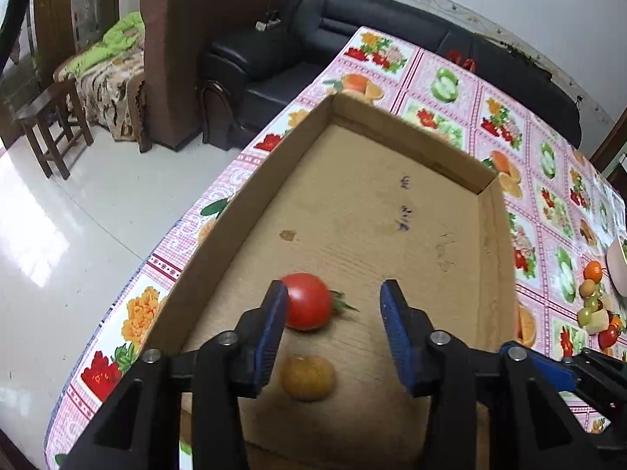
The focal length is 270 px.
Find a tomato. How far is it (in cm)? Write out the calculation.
Pixel: (309, 295)
Edge pixels: (304, 272), (312, 329)
Apparent size = √((312 - 304)² + (329 - 272)²) = 58 px
Real size ≈ 3.2 cm
Distance from the camera = focal length · real size / apparent size = 270 · 3.2 / 58 = 14.9 cm
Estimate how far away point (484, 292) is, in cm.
20.2
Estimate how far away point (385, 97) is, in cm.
34.5
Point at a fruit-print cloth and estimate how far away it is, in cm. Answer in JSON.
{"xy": [410, 83], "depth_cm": 36.7}
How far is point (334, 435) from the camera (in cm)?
11.8
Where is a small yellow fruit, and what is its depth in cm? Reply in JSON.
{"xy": [307, 379], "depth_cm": 11.6}
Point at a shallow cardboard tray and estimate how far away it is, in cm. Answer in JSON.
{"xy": [360, 199], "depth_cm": 22.7}
